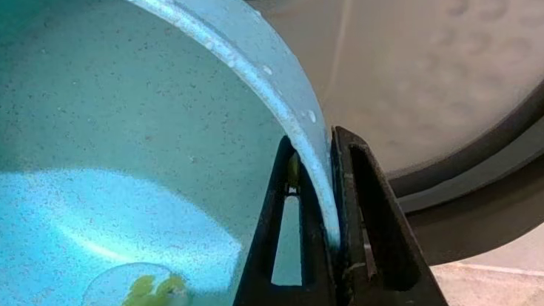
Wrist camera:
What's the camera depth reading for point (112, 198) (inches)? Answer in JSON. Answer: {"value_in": 7}
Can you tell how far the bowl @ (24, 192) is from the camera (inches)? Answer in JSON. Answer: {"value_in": 7}
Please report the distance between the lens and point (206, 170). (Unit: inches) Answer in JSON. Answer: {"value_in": 7}
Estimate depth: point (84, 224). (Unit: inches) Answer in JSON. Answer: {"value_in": 7}
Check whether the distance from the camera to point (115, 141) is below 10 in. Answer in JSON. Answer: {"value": true}
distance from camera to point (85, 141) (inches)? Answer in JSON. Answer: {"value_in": 7}
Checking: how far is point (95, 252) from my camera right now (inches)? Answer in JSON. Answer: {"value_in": 7}
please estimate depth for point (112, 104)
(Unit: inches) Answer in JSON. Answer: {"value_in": 6}
